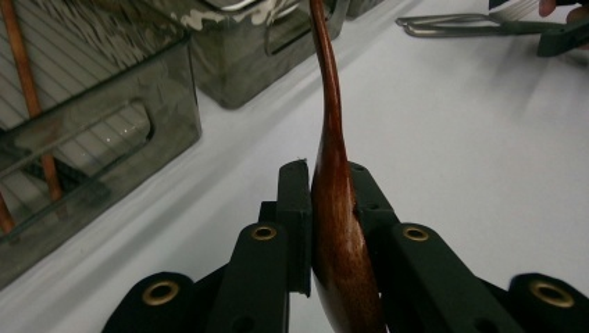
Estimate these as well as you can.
**How far is the spot at pixel (377,99) located from the spoon at (335,208)?
1: 20 cm
2: 2 cm
3: 9 cm
4: 4 cm**
1: 20 cm

**From where this photo was taken, how far away is the spoon at (335,208)?
1: 8 cm
2: 15 cm**
1: 8 cm

**So how far away from us is the spot at pixel (304,75) in this picture?
1: 25 cm
2: 49 cm
3: 13 cm
4: 94 cm**
1: 25 cm

**When you look at this picture and think about how far things are from the camera, which would you say is nearer, the spot at pixel (138,113) or the spot at pixel (377,99)?
1: the spot at pixel (377,99)
2: the spot at pixel (138,113)**
2: the spot at pixel (138,113)

**Calculate the distance from the spot at pixel (445,43) to the spot at pixel (271,186).
1: 15 cm
2: 25 cm**
2: 25 cm

**Depth difference? the spot at pixel (445,43) vs. the spot at pixel (271,186).
1: 6 cm
2: 12 cm**
2: 12 cm

